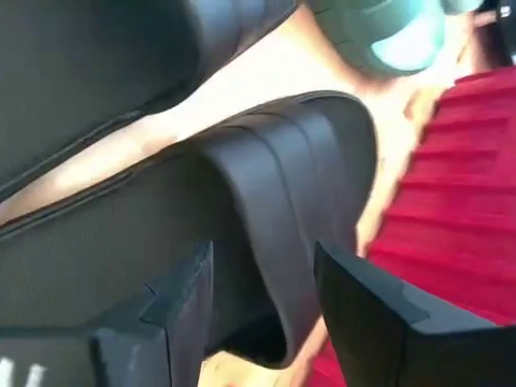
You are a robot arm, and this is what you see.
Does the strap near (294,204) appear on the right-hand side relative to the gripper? Yes.
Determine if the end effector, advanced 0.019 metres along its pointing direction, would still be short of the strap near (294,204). Yes.
